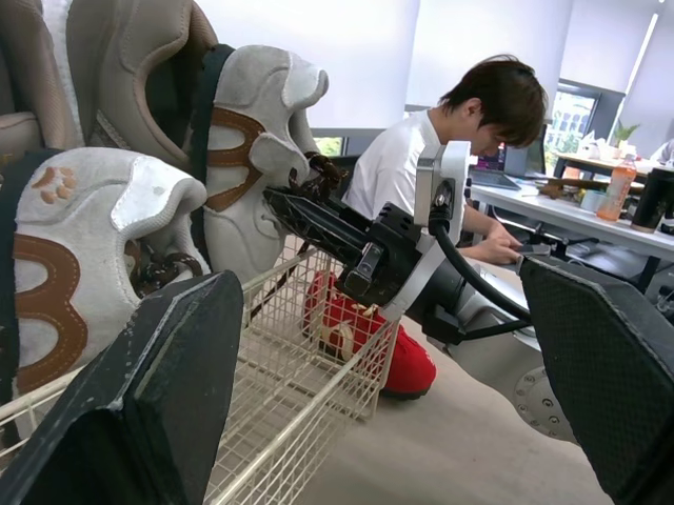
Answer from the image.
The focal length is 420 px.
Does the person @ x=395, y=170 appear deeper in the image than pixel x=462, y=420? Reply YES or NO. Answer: YES
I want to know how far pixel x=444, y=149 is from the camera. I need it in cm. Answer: Close to 23 centimetres.
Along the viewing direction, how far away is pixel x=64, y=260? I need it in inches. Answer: That's 6 inches.
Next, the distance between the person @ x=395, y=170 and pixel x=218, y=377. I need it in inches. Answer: It comes to 35 inches.
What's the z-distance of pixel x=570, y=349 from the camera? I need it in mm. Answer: 80 millimetres.
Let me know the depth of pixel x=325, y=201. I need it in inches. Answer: Approximately 10 inches.
